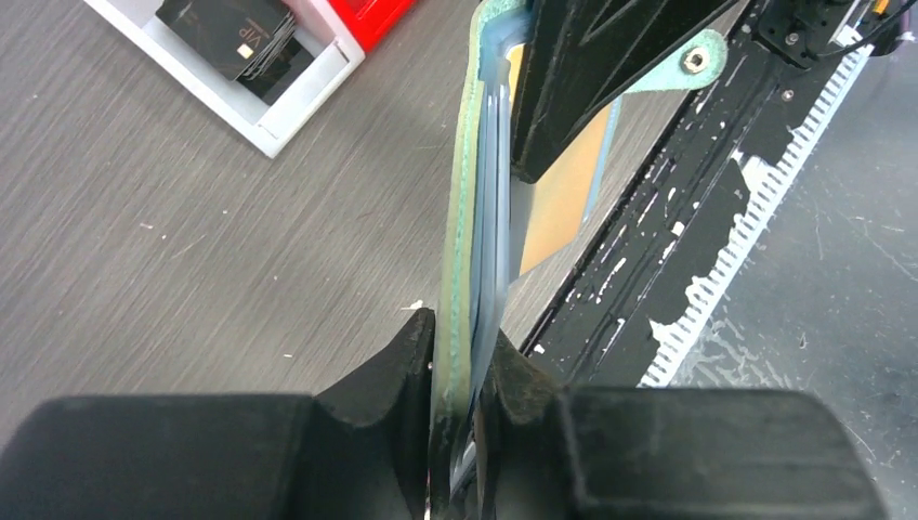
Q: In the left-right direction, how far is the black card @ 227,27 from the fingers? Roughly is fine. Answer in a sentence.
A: Measured left/right from the fingertips, the black card @ 227,27 sits 19 centimetres to the left.
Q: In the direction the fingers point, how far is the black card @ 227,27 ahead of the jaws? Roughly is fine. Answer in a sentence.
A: Looking down the gripper's axis, the fingertips are behind the black card @ 227,27 by 32 centimetres.
